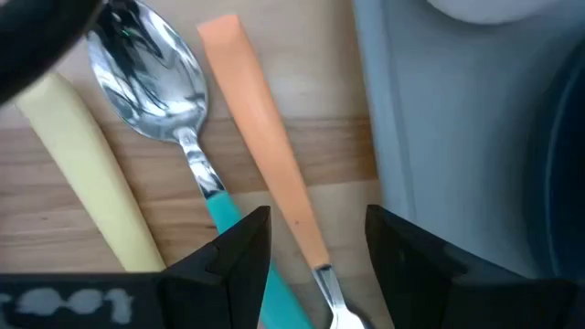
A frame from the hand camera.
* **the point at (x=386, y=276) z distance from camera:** 90 mm
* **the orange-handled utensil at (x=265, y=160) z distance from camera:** 128 mm
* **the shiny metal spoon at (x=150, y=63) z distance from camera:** 122 mm
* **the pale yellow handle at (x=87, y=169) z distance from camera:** 120 mm
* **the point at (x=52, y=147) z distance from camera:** 118 mm
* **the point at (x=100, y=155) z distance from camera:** 122 mm
